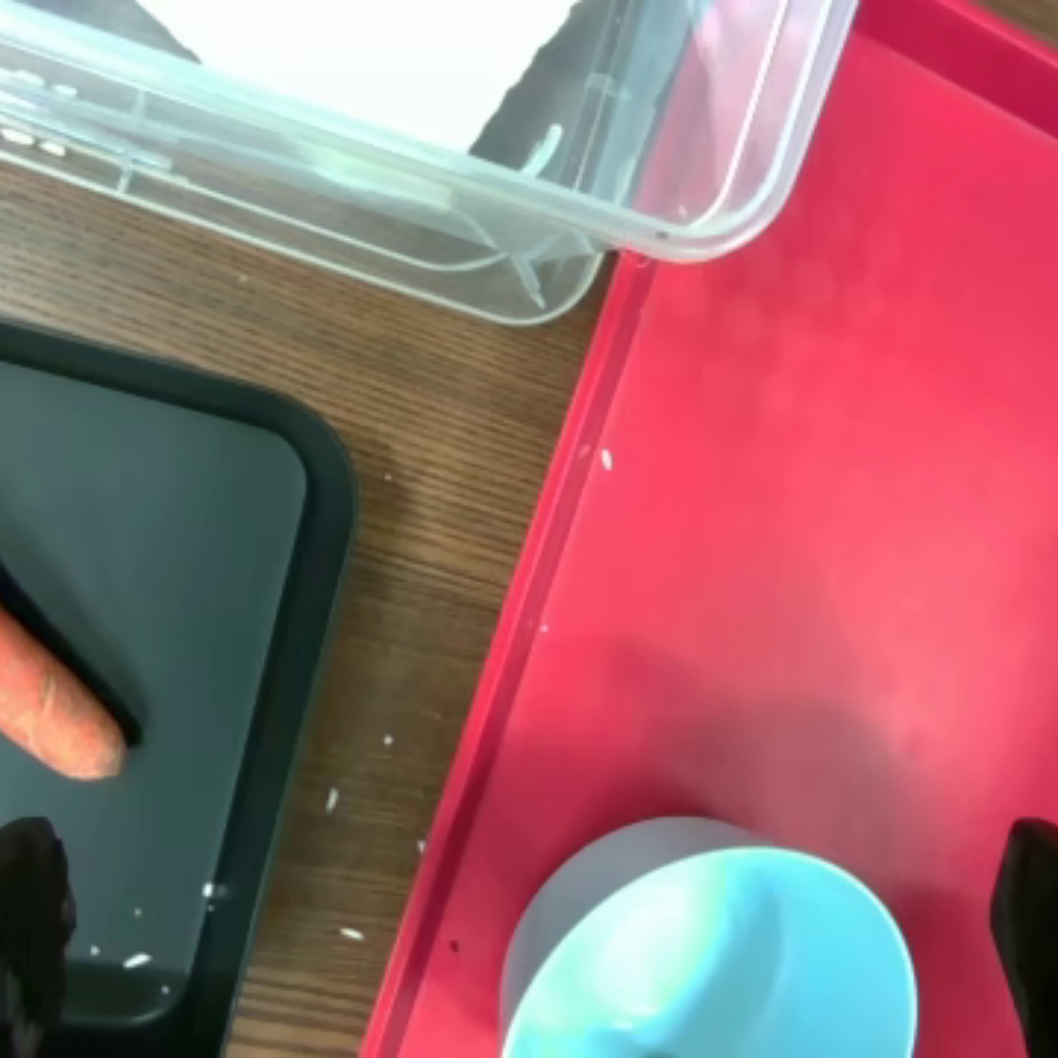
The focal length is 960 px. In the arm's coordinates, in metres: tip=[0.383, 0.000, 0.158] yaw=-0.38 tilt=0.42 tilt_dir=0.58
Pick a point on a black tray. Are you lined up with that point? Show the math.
Black tray: at (183, 592)
Spot straight below the gripper: (379, 584)
Error right in the image: about -0.050 m
Error up in the image: about -0.001 m
Image right, in the arm's axes = (cos(yaw), sin(yaw)) = (cos(-0.38), sin(-0.38)) = (0.929, -0.371)
Image up, in the arm's axes = (-sin(yaw), cos(yaw)) = (0.371, 0.929)
Move = error right * image right + error up * image up = -0.050 * (0.929, -0.371) + (-0.001) * (0.371, 0.929) = (-0.047, 0.018) m
Goal = tip + move = (0.383, 0.000) + (-0.047, 0.018) = (0.336, 0.018) m
Distance to move = sqrt((-0.047)^2 + 0.018^2) = 0.050 m
Lined up (within 0.02 m)? 0.050 >= 0.02, so no
